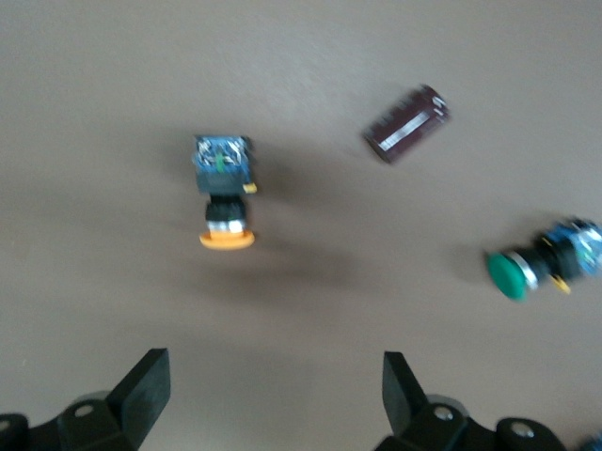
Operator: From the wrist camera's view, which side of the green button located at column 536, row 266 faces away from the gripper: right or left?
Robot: right
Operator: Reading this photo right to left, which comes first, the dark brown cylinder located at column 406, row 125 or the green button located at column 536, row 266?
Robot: the green button
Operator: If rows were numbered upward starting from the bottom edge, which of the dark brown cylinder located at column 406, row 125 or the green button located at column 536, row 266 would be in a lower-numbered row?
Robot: the green button
